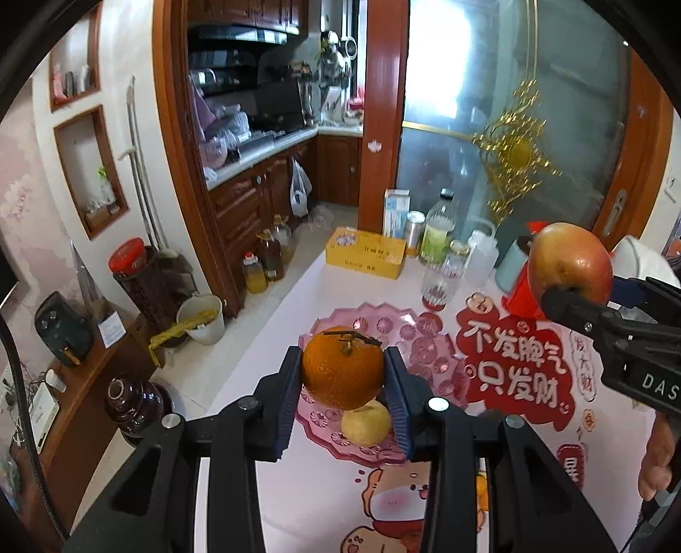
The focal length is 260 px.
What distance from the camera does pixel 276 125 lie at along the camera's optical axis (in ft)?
5.211

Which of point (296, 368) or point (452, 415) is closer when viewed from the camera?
point (452, 415)

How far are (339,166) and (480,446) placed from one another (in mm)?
2196

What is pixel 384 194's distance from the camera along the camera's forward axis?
0.655 metres

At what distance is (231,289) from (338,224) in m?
1.088

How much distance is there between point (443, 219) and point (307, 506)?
2.023ft

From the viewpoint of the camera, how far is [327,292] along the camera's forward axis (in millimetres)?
573

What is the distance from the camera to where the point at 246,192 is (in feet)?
4.402

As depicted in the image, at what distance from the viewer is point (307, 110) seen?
1824mm

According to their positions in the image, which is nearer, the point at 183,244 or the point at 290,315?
the point at 290,315

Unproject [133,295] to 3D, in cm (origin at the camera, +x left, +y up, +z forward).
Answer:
(96.2, -3.0, 95.6)

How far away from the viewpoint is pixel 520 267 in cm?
50.8

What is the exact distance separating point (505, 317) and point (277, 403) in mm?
606

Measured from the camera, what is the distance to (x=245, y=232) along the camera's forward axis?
4.733ft

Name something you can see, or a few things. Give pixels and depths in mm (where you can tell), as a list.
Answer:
- yellow fruit (366,422): 297 mm
- yellow box (364,253): 598 mm
- pink glass bowl (426,340)
- apple (568,264)

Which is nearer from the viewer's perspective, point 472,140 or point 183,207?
point 472,140

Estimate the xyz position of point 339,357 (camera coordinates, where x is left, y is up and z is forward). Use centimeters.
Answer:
(-0.1, -2.9, 10.8)

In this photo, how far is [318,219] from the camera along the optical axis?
2153 mm
